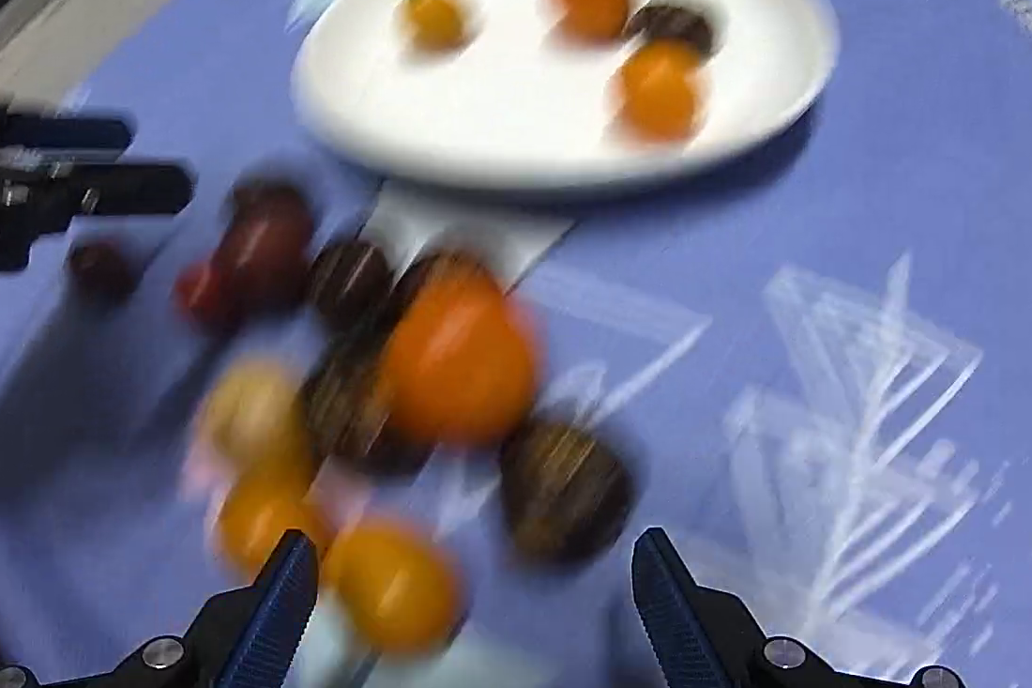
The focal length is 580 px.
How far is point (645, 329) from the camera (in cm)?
18.6
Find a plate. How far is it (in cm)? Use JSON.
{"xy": [512, 113], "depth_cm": 23.4}
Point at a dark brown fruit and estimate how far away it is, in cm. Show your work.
Location: (565, 486)
Edges: (568, 422), (568, 563)
Size in pixels = 563 - 422 = 141 px
Real size: about 3.9 cm
Depth = focal length * real size / size in pixels = 580 * 3.9 / 141 = 16.0 cm
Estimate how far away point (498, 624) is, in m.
0.157
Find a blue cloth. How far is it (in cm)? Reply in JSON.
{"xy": [908, 363], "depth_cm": 15.9}
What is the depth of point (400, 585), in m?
0.142
